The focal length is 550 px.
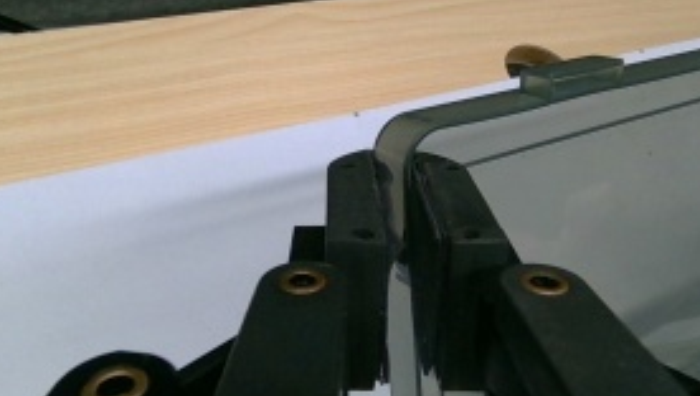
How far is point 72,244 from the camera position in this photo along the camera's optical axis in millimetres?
203

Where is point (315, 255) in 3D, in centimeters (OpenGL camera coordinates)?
(-0.6, -1.0, -9.3)

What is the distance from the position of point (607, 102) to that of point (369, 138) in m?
0.126

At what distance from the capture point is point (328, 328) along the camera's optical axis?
65 millimetres

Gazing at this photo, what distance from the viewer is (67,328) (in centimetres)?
18.8

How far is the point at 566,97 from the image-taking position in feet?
0.472

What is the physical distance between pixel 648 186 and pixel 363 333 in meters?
0.125

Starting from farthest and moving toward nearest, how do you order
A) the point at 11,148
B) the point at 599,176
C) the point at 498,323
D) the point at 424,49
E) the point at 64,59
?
the point at 424,49, the point at 64,59, the point at 11,148, the point at 599,176, the point at 498,323

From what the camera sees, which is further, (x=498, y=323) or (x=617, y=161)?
(x=617, y=161)

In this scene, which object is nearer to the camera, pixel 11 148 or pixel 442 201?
pixel 442 201

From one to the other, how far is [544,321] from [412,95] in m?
0.258

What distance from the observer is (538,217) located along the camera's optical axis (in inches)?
6.08

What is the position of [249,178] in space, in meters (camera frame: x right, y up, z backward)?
(-0.043, 0.008, -0.235)

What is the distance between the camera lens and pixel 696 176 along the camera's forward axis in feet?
0.570

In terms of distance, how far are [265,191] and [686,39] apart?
1.166 feet

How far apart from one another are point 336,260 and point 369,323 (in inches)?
0.43

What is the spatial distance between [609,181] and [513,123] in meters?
0.047

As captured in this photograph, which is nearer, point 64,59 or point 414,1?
point 64,59

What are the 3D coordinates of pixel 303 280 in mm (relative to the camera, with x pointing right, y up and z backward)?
(-6, -11, -76)

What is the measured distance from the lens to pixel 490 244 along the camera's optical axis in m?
0.079

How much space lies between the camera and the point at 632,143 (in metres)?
0.161

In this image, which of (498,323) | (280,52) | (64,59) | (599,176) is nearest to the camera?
(498,323)

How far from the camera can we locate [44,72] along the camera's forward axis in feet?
0.858
